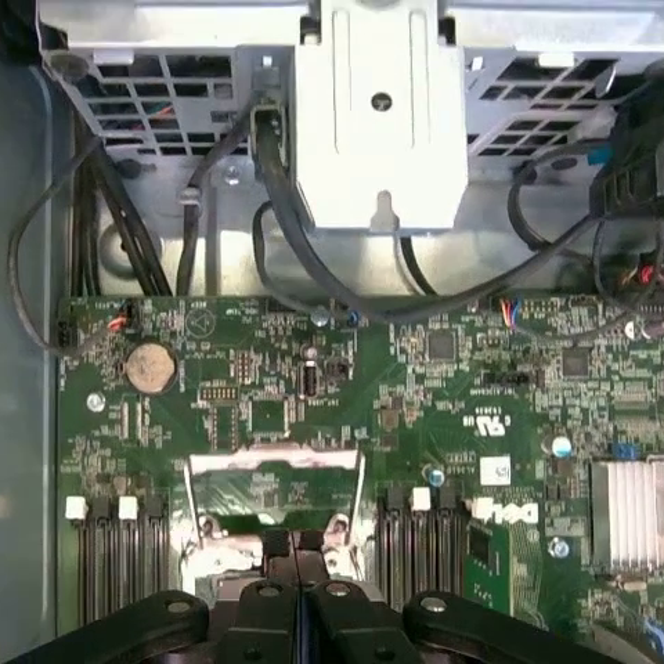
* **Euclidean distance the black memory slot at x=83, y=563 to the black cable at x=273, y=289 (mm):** 138
